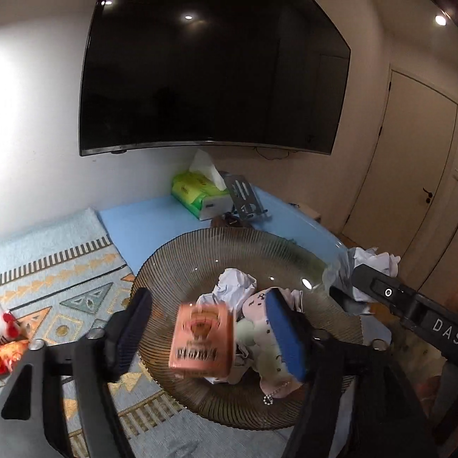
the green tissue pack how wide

8.1 cm.

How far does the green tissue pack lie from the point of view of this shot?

45.1 cm.

